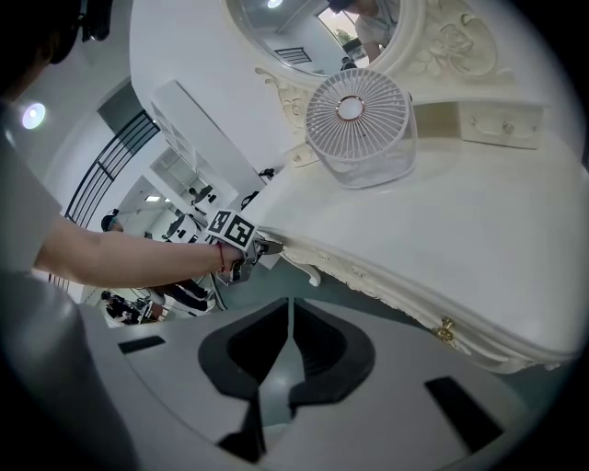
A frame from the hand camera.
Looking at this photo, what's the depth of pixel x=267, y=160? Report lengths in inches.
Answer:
34.7in
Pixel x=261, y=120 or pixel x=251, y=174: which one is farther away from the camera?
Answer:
pixel x=251, y=174
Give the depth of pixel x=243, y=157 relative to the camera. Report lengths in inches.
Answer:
41.9in
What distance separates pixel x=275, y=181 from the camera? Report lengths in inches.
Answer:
23.7in
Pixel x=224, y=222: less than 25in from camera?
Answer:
yes
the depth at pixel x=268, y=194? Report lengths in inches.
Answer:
21.2in
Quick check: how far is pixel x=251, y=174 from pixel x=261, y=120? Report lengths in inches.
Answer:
23.3in
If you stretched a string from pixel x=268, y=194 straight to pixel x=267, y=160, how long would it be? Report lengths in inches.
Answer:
19.4in
